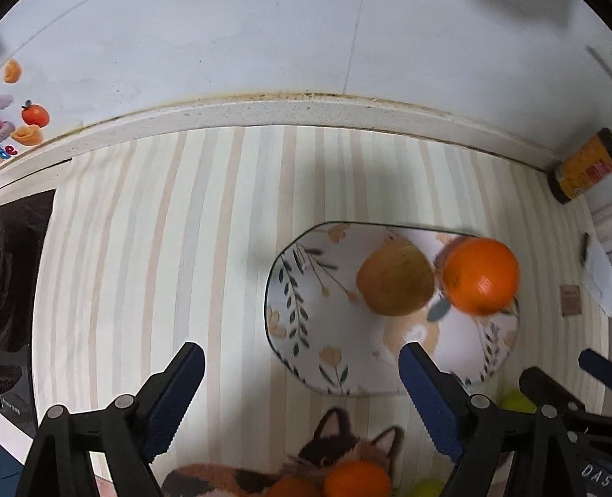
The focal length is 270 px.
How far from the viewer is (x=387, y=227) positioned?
0.834 feet

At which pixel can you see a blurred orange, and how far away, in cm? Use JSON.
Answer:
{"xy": [479, 275], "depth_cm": 19.7}

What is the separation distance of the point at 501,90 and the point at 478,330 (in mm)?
291

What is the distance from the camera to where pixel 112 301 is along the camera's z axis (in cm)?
24.7

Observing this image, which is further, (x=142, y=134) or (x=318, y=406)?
(x=142, y=134)

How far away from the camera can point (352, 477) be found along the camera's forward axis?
0.172 metres

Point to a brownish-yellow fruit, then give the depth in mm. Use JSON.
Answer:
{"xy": [394, 280], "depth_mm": 202}

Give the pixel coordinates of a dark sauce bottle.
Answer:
[587, 162]

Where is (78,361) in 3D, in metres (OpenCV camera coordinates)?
(-0.273, 0.129, 0.221)

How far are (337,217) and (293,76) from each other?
16.8cm

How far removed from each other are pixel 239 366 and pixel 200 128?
292 millimetres

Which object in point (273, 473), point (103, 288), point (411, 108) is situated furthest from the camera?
point (411, 108)

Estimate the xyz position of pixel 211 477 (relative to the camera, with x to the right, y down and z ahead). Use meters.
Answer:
(-0.097, 0.234, 0.195)

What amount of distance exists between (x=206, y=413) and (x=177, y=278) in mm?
141

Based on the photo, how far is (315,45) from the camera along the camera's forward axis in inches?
8.58

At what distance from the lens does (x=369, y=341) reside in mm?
240

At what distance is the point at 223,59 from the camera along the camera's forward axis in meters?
0.228

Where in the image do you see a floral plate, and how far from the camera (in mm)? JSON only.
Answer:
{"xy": [298, 304], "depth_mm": 245}

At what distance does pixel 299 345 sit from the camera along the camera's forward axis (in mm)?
231

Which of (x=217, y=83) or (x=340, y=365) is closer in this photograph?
(x=340, y=365)

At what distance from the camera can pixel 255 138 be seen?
12.33 inches
